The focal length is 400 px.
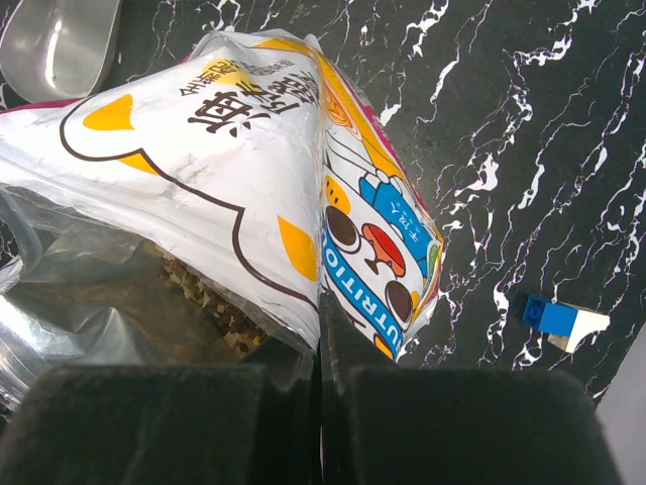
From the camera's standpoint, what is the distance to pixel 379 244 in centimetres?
17.7

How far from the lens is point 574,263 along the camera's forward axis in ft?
1.463

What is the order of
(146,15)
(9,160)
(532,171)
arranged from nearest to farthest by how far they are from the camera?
(9,160) → (146,15) → (532,171)

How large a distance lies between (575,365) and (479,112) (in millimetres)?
316

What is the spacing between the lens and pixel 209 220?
0.365ft

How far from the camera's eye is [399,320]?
172 millimetres

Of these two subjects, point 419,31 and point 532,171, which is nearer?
point 419,31

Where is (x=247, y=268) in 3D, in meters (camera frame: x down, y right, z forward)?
(0.006, -0.020, 0.106)

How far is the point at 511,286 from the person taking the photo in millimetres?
443

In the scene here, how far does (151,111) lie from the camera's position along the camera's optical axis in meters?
0.137

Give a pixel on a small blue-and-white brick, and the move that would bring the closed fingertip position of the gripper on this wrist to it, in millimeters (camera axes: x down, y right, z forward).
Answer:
(565,318), offset (57, 261, 270)

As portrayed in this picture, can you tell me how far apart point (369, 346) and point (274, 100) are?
0.107m

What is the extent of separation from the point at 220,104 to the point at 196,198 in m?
0.046

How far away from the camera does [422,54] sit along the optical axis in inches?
15.68

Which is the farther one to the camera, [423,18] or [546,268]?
[546,268]

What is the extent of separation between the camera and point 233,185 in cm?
12.0

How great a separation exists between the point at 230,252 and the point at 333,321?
0.034 meters

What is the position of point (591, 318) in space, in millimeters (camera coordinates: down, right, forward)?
(78, 290, 423)
